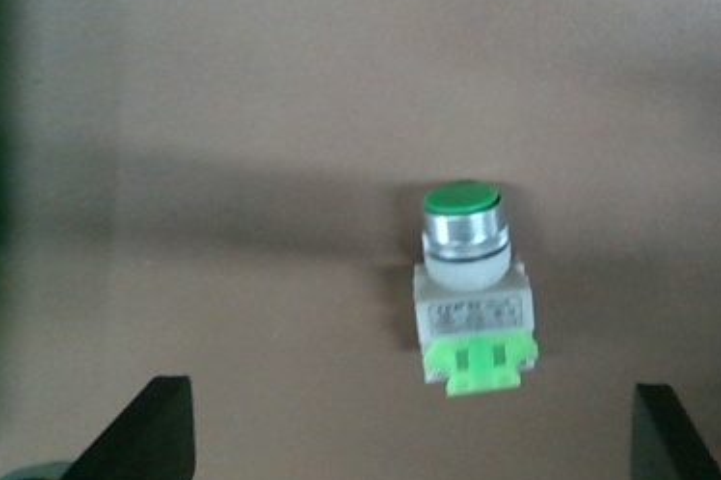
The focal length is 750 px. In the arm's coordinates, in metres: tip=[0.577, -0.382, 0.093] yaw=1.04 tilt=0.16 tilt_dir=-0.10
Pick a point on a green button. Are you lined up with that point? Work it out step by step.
Green button: at (457, 199)
Going straight down, the gripper lands at: (412, 285)
Error right in the picture ≈ 0.015 m
Error up in the picture ≈ 0.027 m
Picture right, in the arm's axes = (cos(yaw), sin(yaw)) = (cos(1.04), sin(1.04)) = (0.506, 0.862)
Picture up, in the arm's axes = (-sin(yaw), cos(yaw)) = (-0.862, 0.506)
Move = error right × picture right + error up × picture up = 0.015 × (0.506, 0.862) + 0.027 × (-0.862, 0.506) = (-0.016, 0.027) m
New position = tip + move = (0.577, -0.382) + (-0.016, 0.027) = (0.561, -0.355) m
Distance to move = √((-0.016)² + 0.027²) = 0.031 m
Lined up (within 0.02 m)? 0.031 ≥ 0.02, so no
